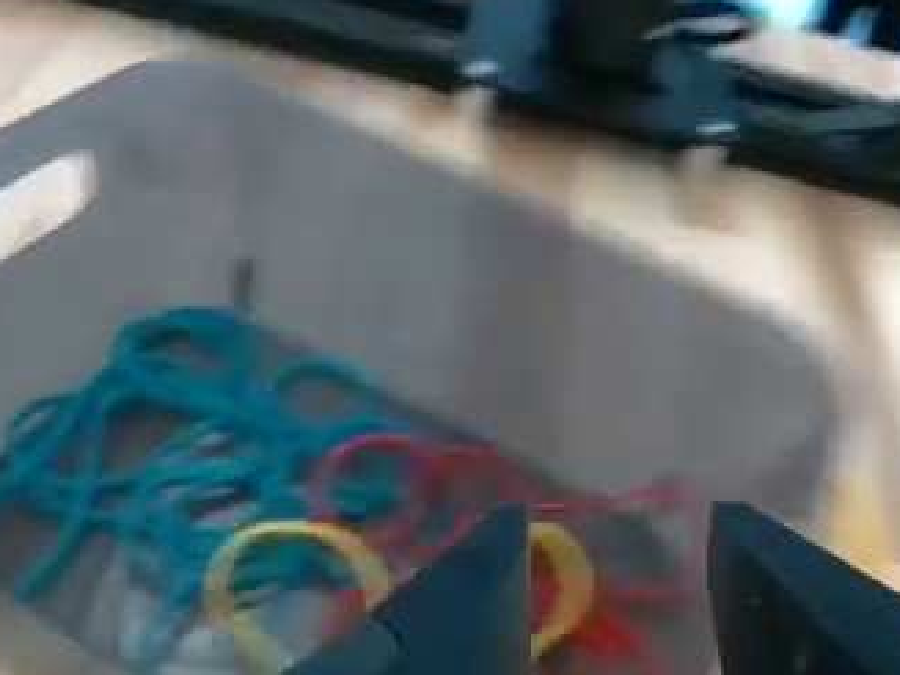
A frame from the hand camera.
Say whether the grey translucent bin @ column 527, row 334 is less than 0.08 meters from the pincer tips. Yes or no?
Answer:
no
